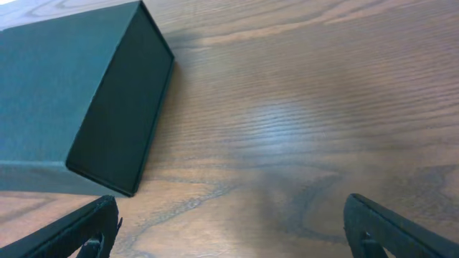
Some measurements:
The hand-frame displacement from the fingertips to the teal-black cardboard box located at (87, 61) is 0.12 meters left, 0.04 meters up and 0.14 meters forward.
